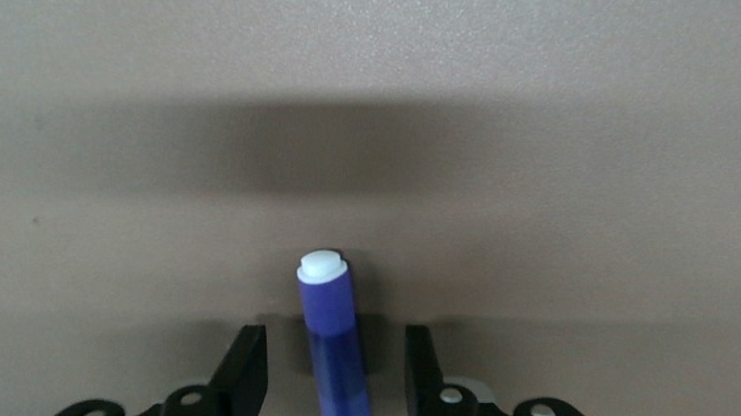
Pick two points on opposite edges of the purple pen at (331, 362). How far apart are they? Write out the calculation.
Actual size ~ 1.5 cm
Endpoints: (312, 365), (362, 358)
Apparent size = sqrt((362 - 312)**2 + (365 - 358)**2) = 50 px
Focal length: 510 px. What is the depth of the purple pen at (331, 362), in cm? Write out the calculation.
Distance from the camera = focal length * actual size / apparent size = 510 * 1.5 / 50 = 15.3 cm
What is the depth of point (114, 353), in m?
0.165
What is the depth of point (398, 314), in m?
0.159
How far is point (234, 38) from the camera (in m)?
0.144
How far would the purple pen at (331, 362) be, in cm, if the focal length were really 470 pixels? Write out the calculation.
Distance from the camera = focal length * actual size / apparent size = 470 * 1.5 / 50 = 14.1 cm
